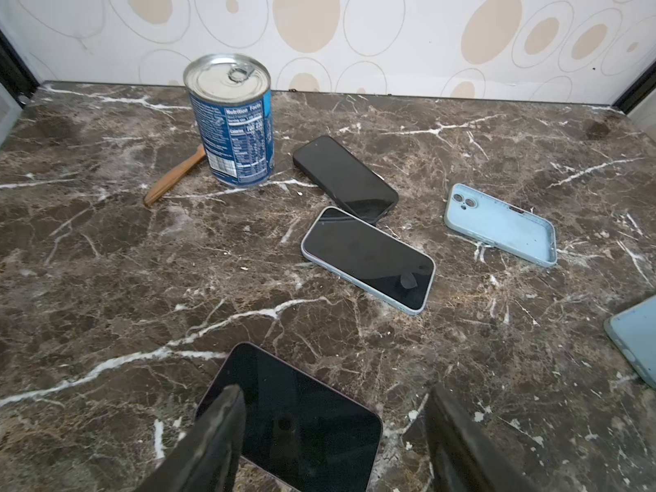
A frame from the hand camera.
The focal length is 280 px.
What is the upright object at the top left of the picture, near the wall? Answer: A metal can with a blue label
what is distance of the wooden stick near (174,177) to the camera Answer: 34.8 cm
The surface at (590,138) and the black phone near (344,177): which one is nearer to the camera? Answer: the black phone near (344,177)
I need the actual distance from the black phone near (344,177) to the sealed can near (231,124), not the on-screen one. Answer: 15.8 cm
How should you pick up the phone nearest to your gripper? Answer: Grip it gently by its edges and avoid pressing on the glass screen.
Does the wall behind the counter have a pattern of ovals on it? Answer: Yes, the wall is decorated with beige and outlined ovals.
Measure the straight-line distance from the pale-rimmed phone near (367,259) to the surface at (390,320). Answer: 6.7 cm
